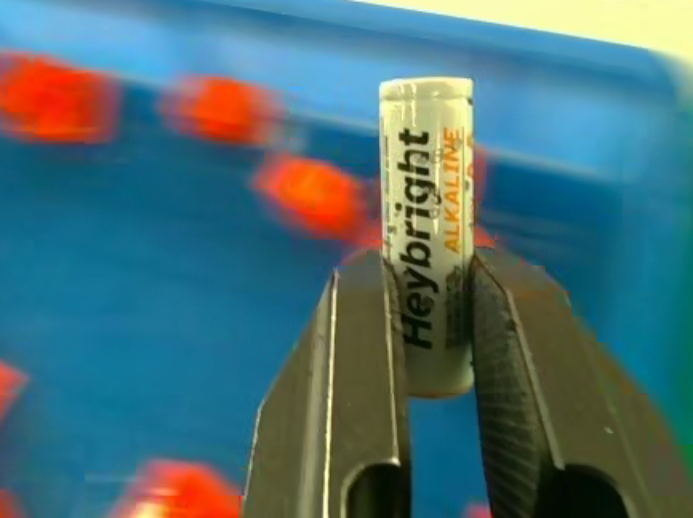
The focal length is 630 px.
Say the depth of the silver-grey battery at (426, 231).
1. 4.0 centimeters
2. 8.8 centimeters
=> 2.
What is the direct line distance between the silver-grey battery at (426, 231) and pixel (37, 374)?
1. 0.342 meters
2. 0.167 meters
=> 2.
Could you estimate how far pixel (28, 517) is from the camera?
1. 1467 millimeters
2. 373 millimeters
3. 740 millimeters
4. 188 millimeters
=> 4.
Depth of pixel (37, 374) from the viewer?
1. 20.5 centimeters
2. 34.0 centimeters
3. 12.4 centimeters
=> 1.
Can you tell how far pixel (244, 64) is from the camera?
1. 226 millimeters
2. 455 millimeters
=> 1.
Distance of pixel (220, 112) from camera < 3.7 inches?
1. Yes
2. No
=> 2.
